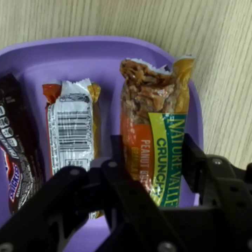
Question: The white-backed barcode wrapper @ (71, 133) from the Nature Valley Crunchy bar @ (157, 122), distance? Reply in plain English.
Answer: They're about 2.9 in apart.

Question: Can you tell how far the white-backed barcode wrapper @ (71, 133) is from the camera? Reply in plain English.
Answer: 7.5 in or so.

Question: Where along the depth axis is the spot at pixel (92, 59), counting from the camera? Reply in plain English.
Answer: About 8.0 in from the camera.

Question: Identify the one closer to the camera: the purple plate @ (83, 57) or the Nature Valley Crunchy bar @ (157, 122). Reply in plain English.
Answer: The nearer one is the Nature Valley Crunchy bar.

